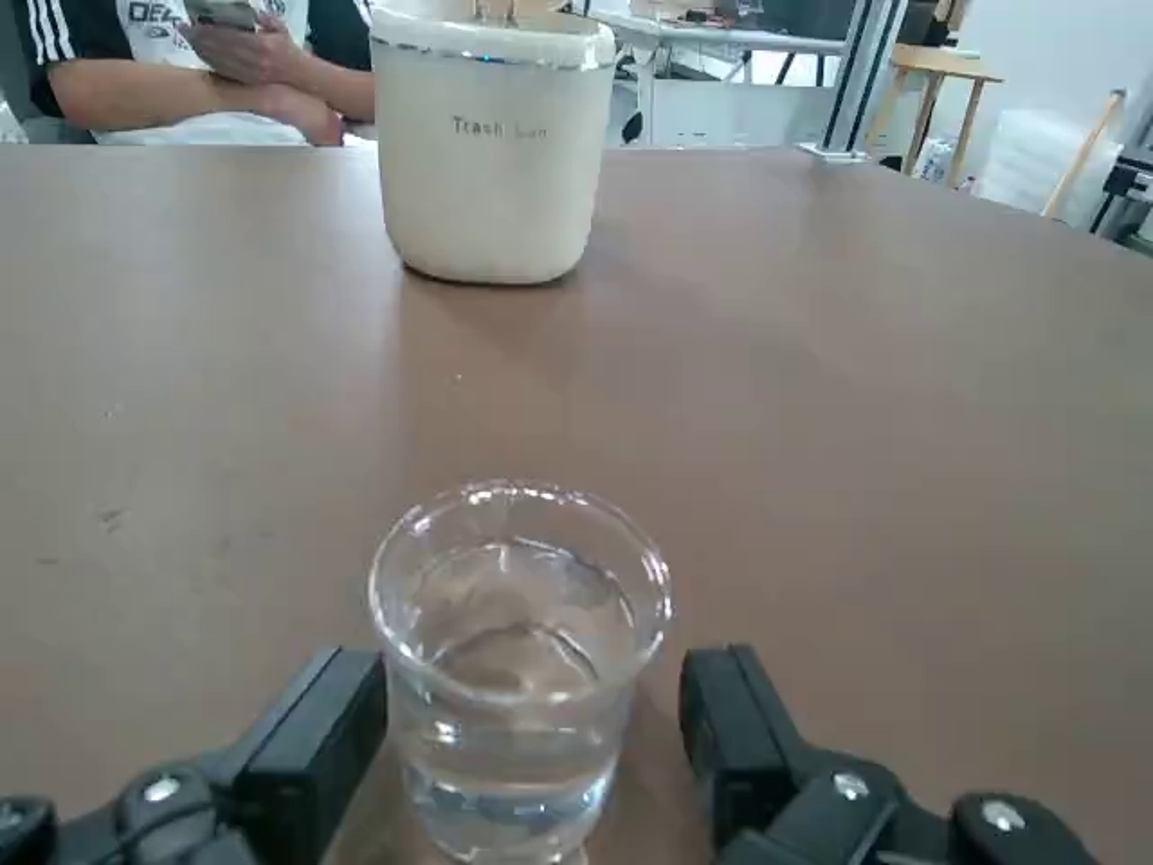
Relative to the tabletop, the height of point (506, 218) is 45 millimetres.
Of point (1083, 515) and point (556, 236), point (556, 236) is higher.
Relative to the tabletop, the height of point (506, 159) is 77 millimetres.
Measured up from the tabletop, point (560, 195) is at 57 millimetres.
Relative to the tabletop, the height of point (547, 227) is 39 millimetres.
